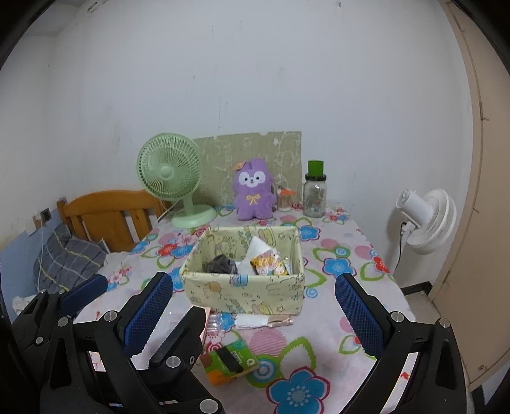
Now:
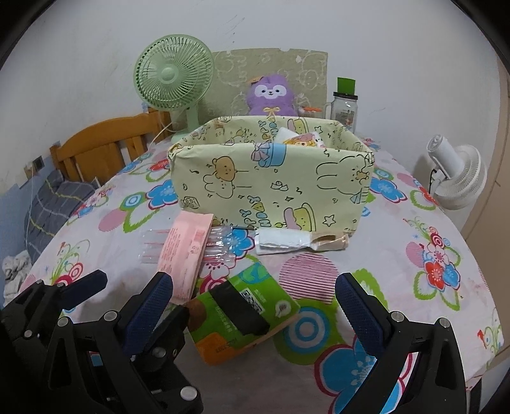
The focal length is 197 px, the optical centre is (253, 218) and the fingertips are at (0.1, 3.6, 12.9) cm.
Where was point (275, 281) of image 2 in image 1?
[247, 348]
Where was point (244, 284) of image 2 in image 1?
[233, 348]
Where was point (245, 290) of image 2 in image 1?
[233, 352]
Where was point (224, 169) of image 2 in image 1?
[214, 287]
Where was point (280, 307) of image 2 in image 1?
[249, 361]
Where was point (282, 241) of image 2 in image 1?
[251, 323]
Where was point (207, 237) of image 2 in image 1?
[207, 321]
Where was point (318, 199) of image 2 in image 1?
[270, 300]
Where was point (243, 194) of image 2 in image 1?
[226, 298]
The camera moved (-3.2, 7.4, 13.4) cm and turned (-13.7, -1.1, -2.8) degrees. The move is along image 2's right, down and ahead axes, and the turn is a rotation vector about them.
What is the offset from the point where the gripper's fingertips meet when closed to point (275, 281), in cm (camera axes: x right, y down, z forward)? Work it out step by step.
Same point in image 1: (247, 348)
Lens distortion: too large to triangulate
Depth ≈ 13.3 cm
Right of the camera ≈ 1.5 cm
Down from the camera ≈ 4.5 cm
Offset = (right, down, depth) − fingertips = (1.5, 4.5, 13.3) − (0.1, 3.6, 12.9) = (1.4, 0.9, 0.4) cm
Between the fingers? yes
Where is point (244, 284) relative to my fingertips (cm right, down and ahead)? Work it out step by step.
Same point in image 1: (233, 348)
Lens distortion: too large to triangulate
Depth ≈ 13.2 cm
Right of the camera ≈ -0.6 cm
Down from the camera ≈ 4.6 cm
Offset = (right, down, depth) − fingertips = (-0.6, 4.6, 13.2) − (0.1, 3.6, 12.9) = (-0.7, 1.0, 0.3) cm
Between the fingers? maybe
